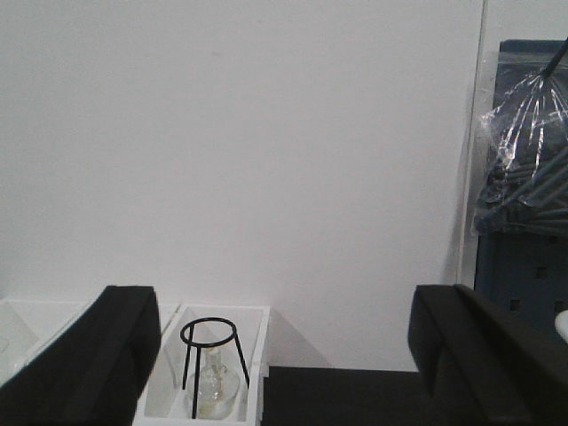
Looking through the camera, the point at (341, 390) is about 28.5 inches away.
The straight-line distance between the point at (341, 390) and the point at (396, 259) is 9.2 inches.
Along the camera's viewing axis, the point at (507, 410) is 2.8 inches out.
